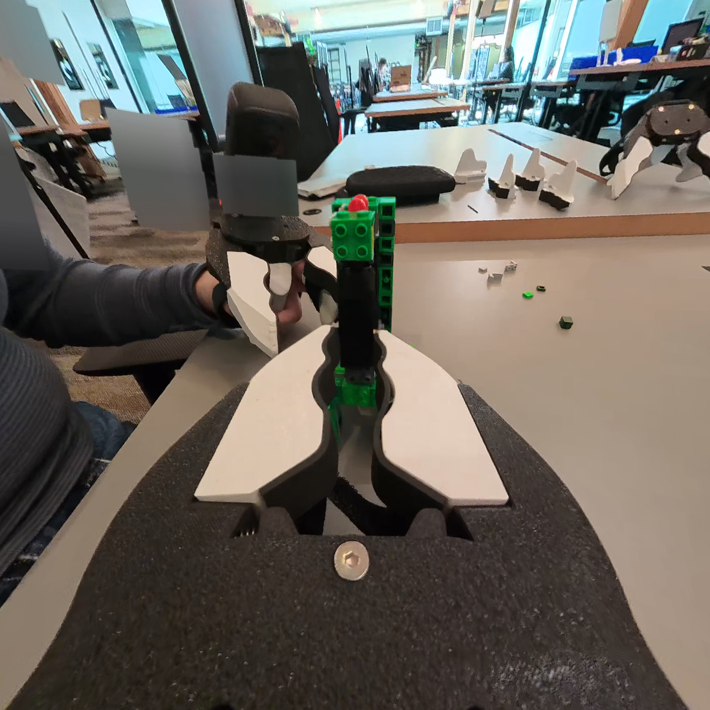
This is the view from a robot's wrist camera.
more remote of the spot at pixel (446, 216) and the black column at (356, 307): The spot at pixel (446, 216).
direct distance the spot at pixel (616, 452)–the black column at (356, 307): 201 mm.
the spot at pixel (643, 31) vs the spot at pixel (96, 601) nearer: The spot at pixel (96, 601).
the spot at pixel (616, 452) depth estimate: 194 mm.
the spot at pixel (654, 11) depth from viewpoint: 3799 mm.
